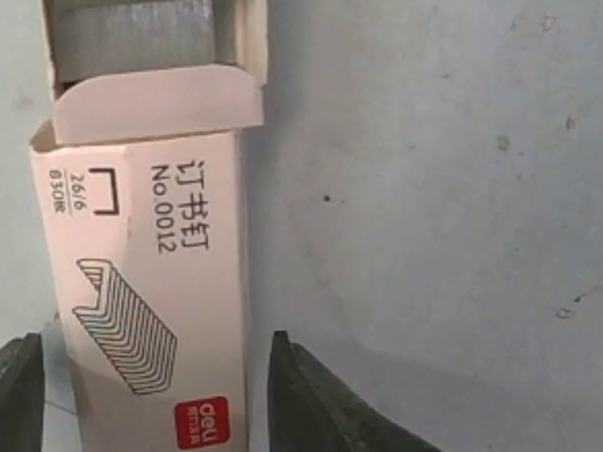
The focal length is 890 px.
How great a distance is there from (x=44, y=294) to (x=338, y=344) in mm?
52

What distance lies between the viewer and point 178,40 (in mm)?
116

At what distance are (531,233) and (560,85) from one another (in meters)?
0.025

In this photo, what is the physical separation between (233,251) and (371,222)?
0.111 feet

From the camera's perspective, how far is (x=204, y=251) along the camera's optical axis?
0.124 meters

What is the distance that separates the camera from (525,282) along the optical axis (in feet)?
0.523

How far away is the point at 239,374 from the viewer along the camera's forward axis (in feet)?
0.435

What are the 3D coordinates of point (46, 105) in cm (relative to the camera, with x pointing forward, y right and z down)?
(13.6, -4.0, -1.9)

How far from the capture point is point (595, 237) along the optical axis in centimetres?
15.8

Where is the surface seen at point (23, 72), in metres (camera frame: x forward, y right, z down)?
(0.134, -0.043, -0.024)

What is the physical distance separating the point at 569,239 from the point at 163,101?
3.04 inches

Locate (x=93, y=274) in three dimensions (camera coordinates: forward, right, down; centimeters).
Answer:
(12.1, -2.9, 0.7)

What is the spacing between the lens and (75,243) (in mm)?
119

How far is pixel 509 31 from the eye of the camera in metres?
0.144

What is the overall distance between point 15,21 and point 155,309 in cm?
4.9

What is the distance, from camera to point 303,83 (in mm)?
142

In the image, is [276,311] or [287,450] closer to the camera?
[287,450]

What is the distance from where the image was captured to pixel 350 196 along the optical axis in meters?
0.149

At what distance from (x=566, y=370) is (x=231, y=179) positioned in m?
0.079
